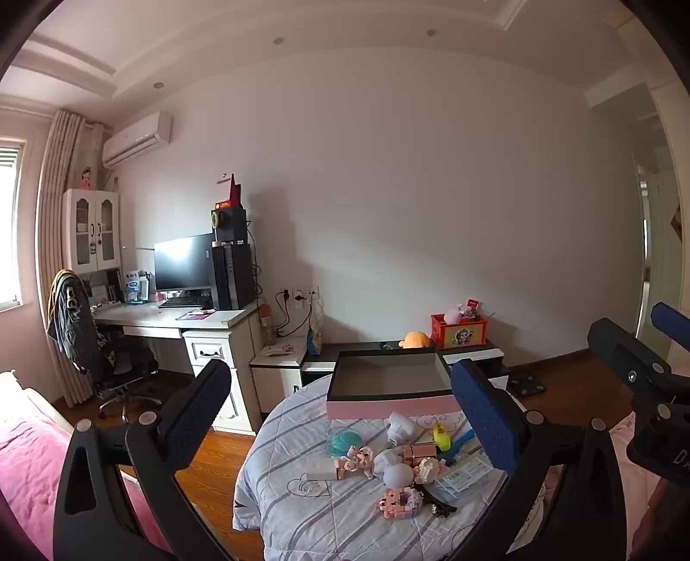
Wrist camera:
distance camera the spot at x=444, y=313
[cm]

about 165.0 cm

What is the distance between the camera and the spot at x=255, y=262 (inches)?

about 66.6 in

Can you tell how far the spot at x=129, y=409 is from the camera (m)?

about 1.359 m

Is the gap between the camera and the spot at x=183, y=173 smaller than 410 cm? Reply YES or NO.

YES

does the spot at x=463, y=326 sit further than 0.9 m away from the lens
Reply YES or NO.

YES

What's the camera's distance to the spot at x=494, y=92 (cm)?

about 139.6 cm

